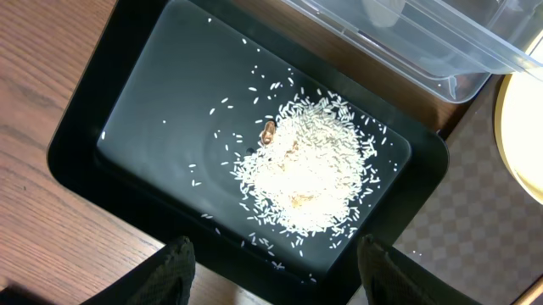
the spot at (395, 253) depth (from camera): 7.6 centimetres
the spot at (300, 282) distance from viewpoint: 26.8 centimetres
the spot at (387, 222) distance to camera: 23.8 centimetres
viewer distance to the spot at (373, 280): 8.3 centimetres
